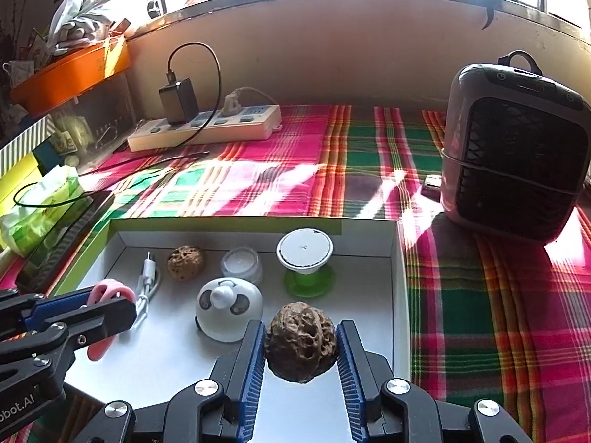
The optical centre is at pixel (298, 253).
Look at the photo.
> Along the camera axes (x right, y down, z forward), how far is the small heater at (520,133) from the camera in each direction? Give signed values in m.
[0.143, -0.077, 0.145]
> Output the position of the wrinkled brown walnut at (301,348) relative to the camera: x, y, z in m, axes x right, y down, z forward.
[0.001, 0.033, 0.102]
